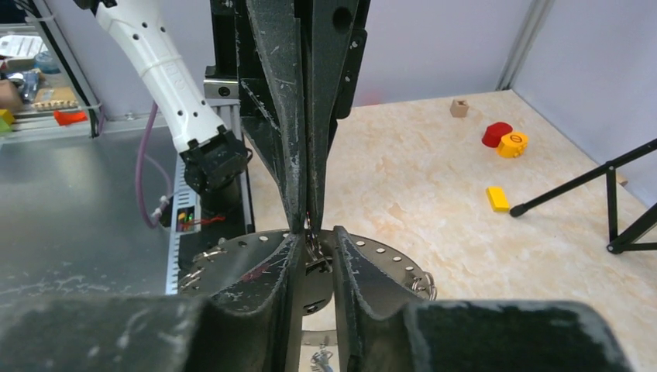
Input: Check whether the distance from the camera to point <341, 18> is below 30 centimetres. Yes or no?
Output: yes
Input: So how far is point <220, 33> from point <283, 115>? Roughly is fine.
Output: 7 centimetres
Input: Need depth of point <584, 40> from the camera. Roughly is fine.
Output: 71 centimetres
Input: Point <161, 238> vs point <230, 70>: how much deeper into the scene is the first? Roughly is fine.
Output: 36 centimetres
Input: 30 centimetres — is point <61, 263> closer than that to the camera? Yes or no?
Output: no
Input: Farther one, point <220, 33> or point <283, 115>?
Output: point <220, 33>
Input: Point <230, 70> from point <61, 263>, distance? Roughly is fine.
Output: 50 centimetres
